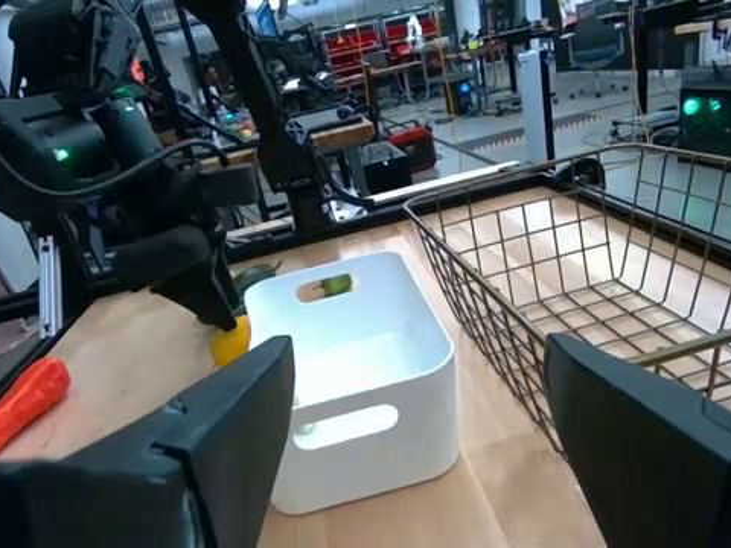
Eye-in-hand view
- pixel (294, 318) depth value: 44 cm
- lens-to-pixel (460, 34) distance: 439 cm
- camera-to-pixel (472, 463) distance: 30 cm
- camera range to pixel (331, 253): 72 cm
